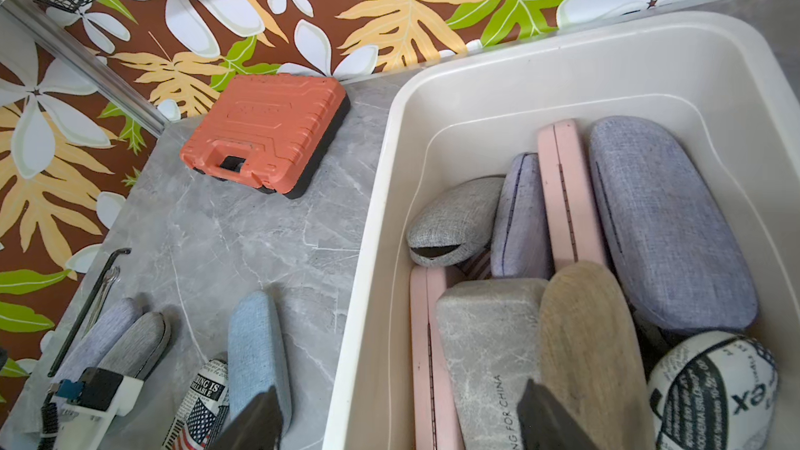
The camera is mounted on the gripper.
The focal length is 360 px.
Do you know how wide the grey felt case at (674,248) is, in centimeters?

7.2

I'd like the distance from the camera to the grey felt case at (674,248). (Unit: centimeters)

20.0

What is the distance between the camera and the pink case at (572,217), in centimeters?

24.3

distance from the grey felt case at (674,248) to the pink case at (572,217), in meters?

0.058

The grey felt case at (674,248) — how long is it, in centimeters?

14.9

